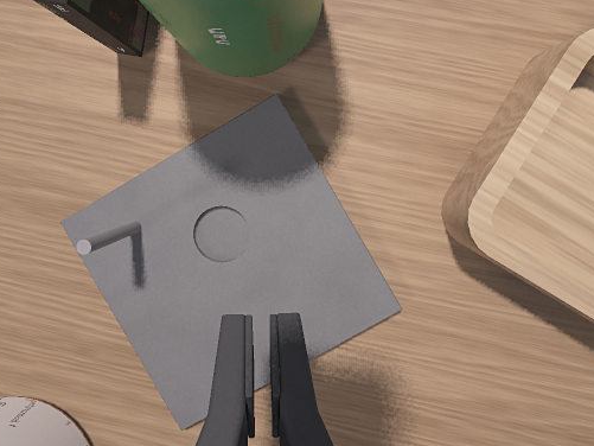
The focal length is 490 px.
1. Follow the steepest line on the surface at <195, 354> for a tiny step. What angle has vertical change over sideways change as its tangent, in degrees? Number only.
0
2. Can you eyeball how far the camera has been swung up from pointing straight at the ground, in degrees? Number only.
7
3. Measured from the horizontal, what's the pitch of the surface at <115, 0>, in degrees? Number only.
90
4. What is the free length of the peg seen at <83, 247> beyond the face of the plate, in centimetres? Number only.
5
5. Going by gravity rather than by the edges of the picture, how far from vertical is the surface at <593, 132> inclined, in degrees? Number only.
90
